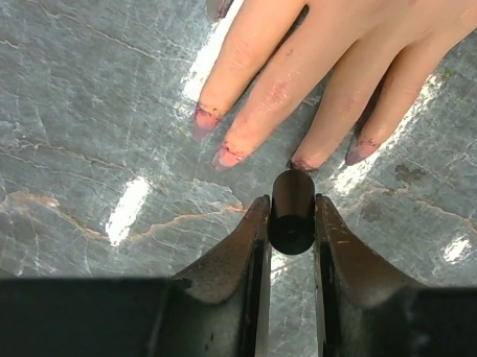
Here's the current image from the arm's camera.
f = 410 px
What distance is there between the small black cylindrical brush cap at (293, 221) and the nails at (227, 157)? Roughly 5.5 centimetres.
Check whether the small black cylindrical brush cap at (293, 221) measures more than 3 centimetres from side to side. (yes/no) No.
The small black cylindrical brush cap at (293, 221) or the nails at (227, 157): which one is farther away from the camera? The nails.
